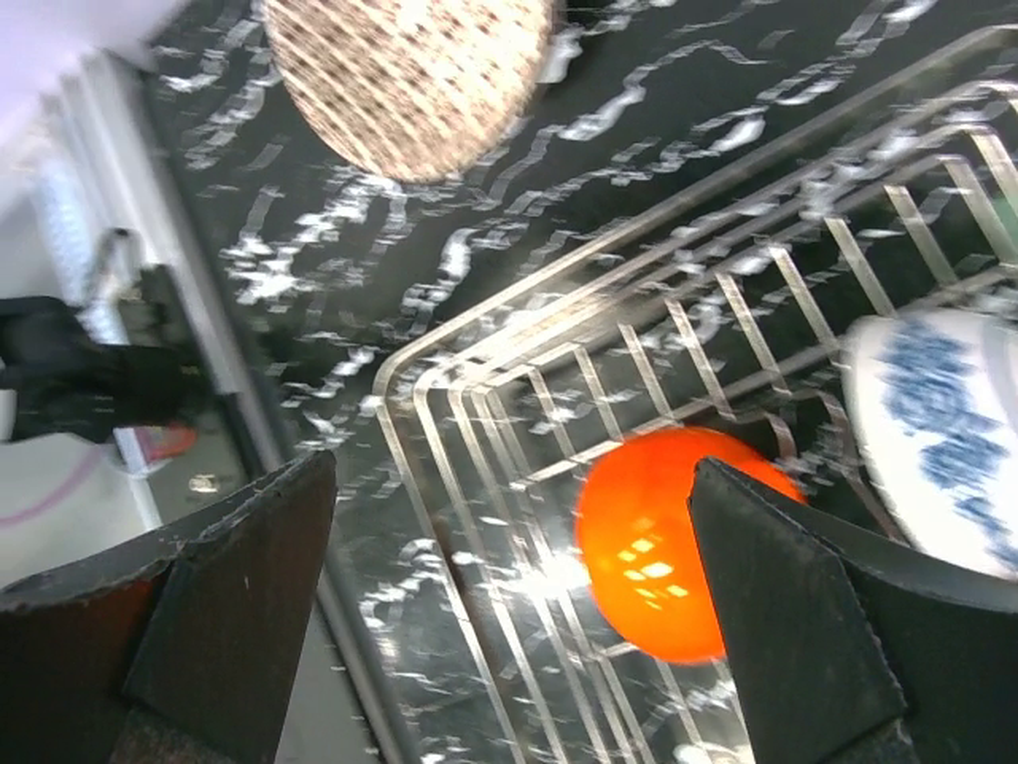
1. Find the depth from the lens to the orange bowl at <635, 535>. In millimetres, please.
267
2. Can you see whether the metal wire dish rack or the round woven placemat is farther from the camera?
metal wire dish rack
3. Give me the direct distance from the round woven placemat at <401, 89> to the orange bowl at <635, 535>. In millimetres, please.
201
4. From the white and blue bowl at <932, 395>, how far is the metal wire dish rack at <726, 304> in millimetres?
152
